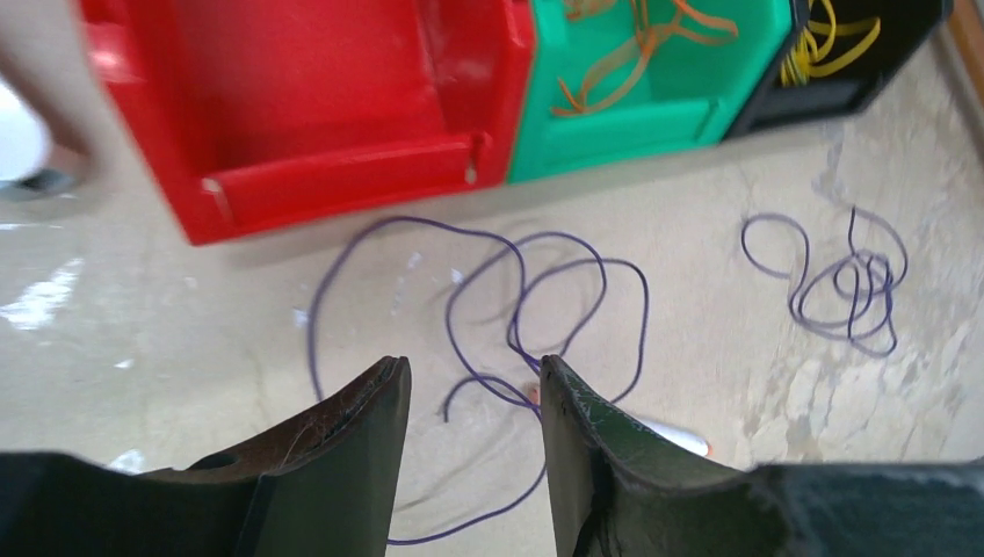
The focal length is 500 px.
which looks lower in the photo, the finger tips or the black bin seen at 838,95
The finger tips are lower in the photo.
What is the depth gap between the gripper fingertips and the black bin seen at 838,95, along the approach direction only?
It's 18.6 centimetres.
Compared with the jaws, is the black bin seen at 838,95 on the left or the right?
For the black bin seen at 838,95, it's right.
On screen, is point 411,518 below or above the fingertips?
Point 411,518 appears below the fingertips in the photo.
